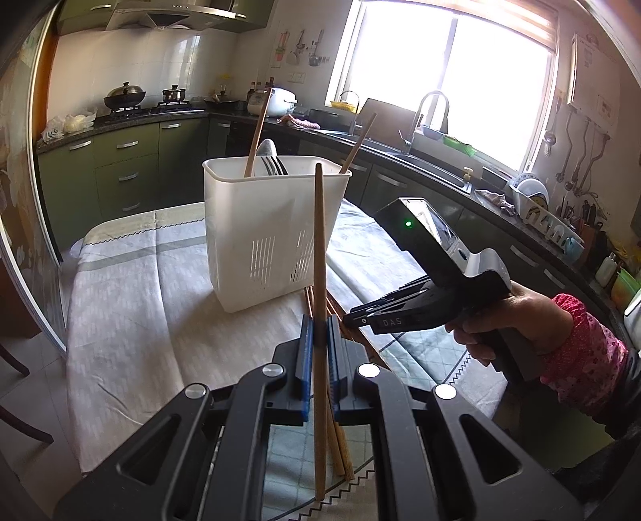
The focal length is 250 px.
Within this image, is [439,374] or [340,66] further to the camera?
[340,66]

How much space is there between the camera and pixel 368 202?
3.334 ft

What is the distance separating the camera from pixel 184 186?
1.599 metres

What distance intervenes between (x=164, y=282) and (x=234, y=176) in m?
0.167

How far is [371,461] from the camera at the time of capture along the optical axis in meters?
0.162

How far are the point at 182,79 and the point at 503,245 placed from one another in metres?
2.476

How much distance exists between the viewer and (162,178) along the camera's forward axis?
1401 millimetres

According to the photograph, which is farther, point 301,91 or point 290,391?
point 301,91

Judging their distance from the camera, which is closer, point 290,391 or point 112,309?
point 290,391

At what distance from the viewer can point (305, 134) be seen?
3.489 feet

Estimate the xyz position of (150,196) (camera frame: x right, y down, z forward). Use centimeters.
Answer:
(-117.9, -46.7, 139.8)

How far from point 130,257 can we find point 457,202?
3.159 ft

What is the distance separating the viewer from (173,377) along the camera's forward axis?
0.184 m

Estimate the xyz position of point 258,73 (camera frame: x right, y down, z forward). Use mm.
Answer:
(-508, -1600, 1593)

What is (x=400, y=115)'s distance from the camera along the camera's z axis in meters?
1.220

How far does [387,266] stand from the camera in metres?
0.415

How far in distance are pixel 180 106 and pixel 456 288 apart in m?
2.054

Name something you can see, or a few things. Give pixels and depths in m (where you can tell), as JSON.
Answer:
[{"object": "wooden chopstick", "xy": [319, 240]}, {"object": "sink", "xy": [427, 164]}, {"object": "pink sleeve", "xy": [587, 357]}, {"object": "white utensil basket", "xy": [257, 224], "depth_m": 0.209}]
